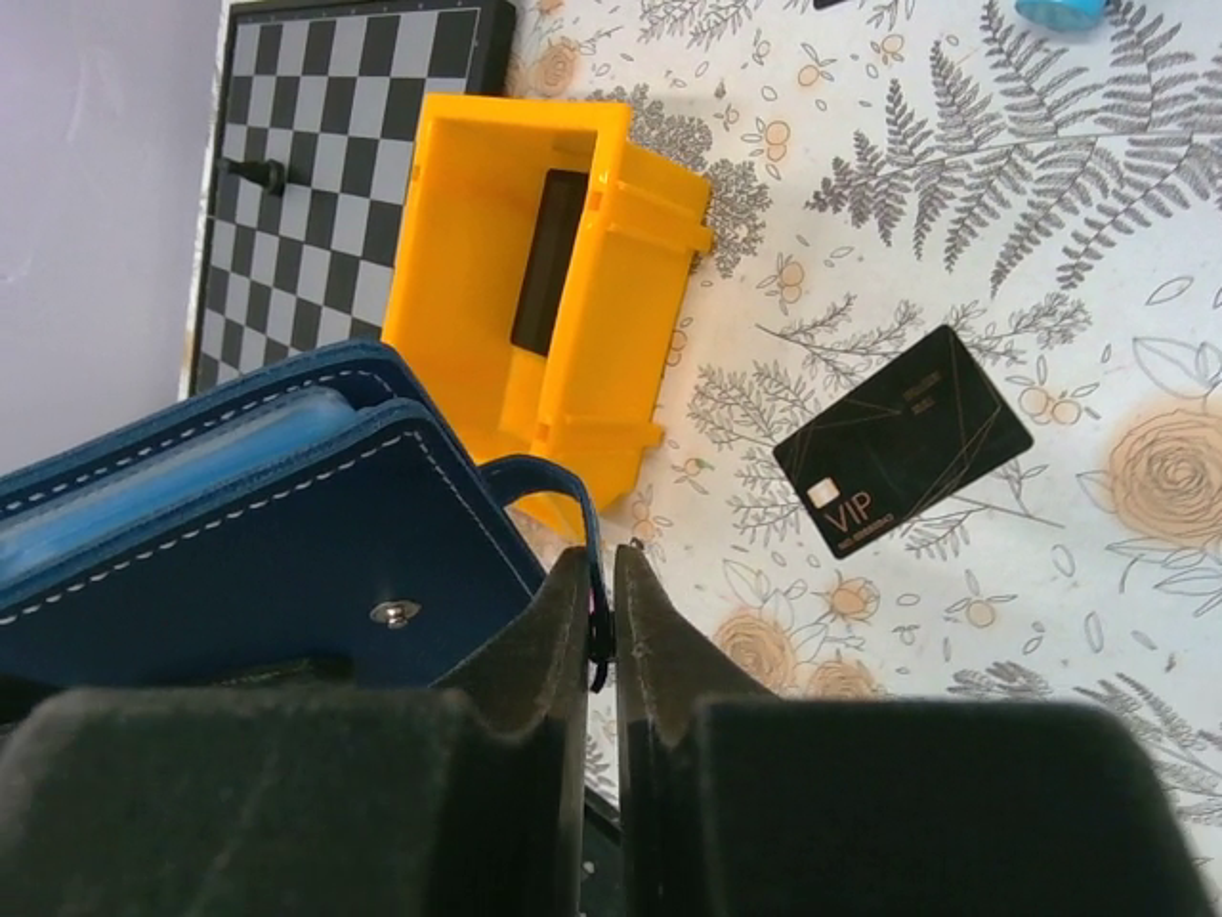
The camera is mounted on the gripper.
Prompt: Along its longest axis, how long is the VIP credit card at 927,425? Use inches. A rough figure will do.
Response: ~3 in

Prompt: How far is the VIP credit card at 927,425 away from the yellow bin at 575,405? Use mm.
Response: ~133 mm

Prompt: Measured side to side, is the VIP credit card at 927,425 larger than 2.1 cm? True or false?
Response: True

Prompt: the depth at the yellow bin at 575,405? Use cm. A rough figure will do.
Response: ~30 cm

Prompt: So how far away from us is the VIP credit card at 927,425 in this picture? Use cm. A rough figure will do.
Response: ~28 cm

